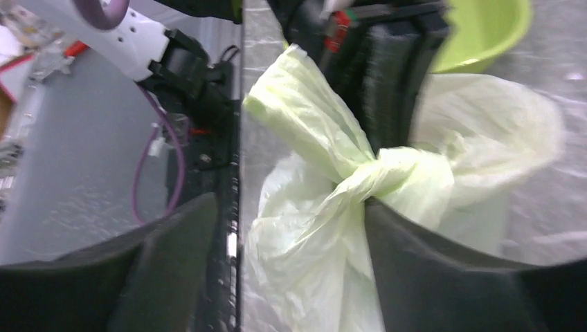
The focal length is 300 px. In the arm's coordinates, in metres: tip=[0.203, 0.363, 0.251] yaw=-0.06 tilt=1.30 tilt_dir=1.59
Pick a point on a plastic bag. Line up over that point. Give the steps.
Plastic bag: pixel (306, 250)
Where the gripper would land: (352, 257)
Gap right in the picture ≈ 0.004 m
Gap up in the picture ≈ -0.022 m (measured in the arm's xy plane; from this camera angle, the point appears above the landing spot)
Picture right, in the arm's axes = (cos(yaw), sin(yaw)) = (cos(-0.06), sin(-0.06)) = (0.998, -0.060)
Picture up, in the arm's axes = (-sin(yaw), cos(yaw)) = (0.060, 0.998)
Move = gap right × picture right + gap up × picture up = 0.004 × (0.998, -0.060) + (-0.022) × (0.060, 0.998) = (0.003, -0.022) m
New position = tip + move = (0.203, 0.363) + (0.003, -0.022) = (0.206, 0.341) m
Length of the move = √(0.003² + (-0.022)²) = 0.022 m
Lined up to begin with (within 0.02 m)? 0.022 ≥ 0.02, so no
